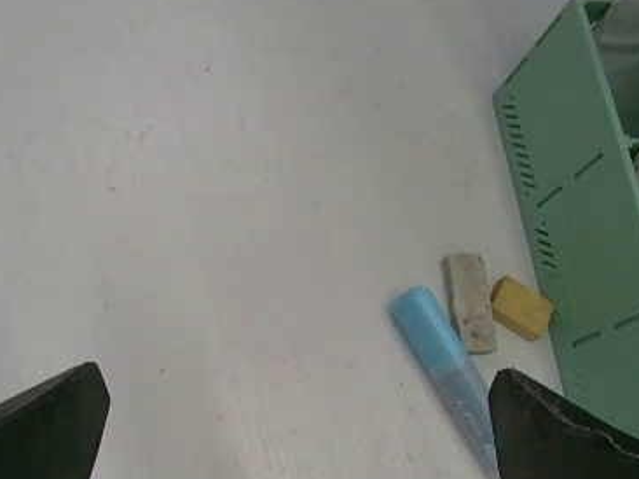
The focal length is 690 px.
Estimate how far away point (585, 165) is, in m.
0.340
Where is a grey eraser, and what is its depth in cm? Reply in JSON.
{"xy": [468, 303], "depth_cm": 36.0}
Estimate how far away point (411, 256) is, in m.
0.372
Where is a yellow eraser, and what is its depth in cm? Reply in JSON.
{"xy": [522, 305], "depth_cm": 36.6}
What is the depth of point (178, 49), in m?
0.374
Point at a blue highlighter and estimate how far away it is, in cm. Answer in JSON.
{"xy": [446, 369], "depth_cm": 34.0}
